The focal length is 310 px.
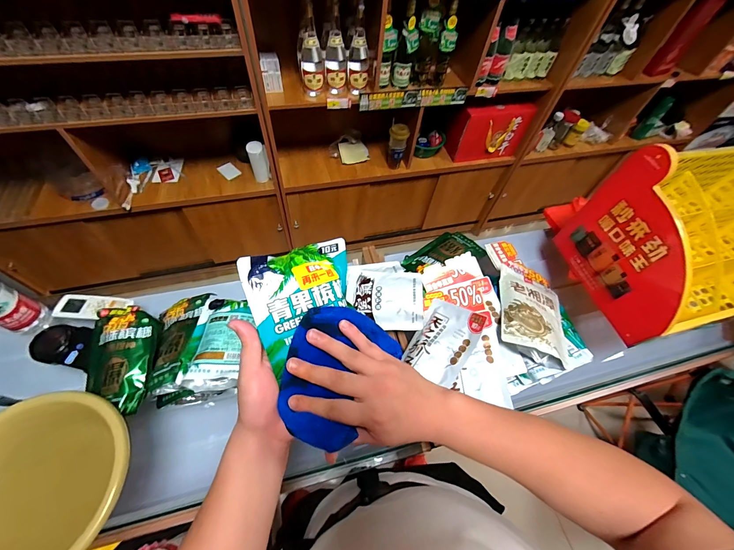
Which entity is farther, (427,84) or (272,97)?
(427,84)

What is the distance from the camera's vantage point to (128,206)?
1.22m

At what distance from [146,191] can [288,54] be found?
78.8cm

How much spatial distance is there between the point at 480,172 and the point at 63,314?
1661 millimetres

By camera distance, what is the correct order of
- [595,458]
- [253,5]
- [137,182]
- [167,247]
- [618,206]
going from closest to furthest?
1. [595,458]
2. [618,206]
3. [253,5]
4. [137,182]
5. [167,247]

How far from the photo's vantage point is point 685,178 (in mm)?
702

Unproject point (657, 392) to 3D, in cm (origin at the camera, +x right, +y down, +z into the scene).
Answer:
(159.4, 64.6, 169.3)

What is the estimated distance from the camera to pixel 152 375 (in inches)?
21.34

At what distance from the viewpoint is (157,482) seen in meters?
0.68

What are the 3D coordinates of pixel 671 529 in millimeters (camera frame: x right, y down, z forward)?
(273, 229, 277)

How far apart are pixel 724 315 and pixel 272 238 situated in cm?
160.6

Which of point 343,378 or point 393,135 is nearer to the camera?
point 343,378

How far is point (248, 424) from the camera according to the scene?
1.006 ft

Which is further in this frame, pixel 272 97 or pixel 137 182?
pixel 137 182

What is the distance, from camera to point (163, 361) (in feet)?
1.78

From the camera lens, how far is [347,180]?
4.682 ft

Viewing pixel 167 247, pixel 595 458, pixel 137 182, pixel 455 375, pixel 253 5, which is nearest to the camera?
pixel 595 458

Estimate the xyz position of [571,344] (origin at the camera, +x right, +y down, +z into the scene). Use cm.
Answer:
(41.6, 14.2, 62.9)

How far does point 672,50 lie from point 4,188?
273.7 cm

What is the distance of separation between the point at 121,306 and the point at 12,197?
3.548 ft

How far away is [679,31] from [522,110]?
63.3 centimetres

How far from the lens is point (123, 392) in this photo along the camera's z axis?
0.53 m

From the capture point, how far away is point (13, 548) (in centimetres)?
43.5
